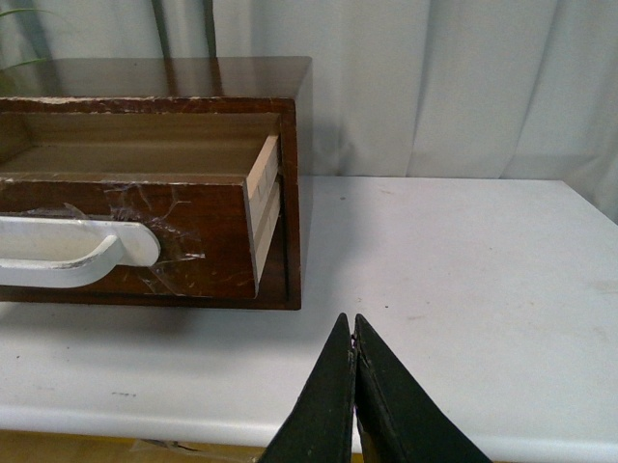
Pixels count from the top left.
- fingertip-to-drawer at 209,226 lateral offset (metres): left 0.063
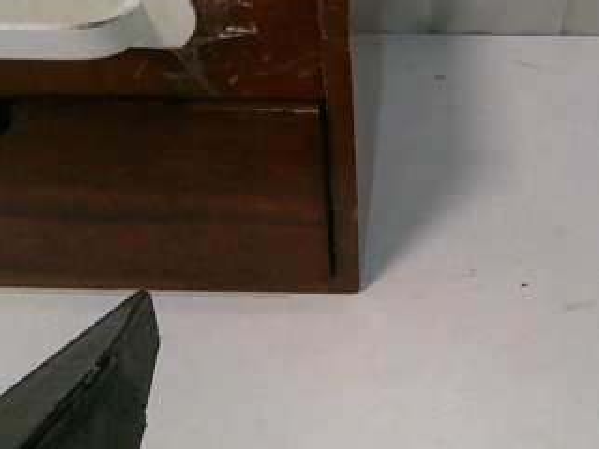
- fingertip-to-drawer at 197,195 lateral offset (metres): left 0.101
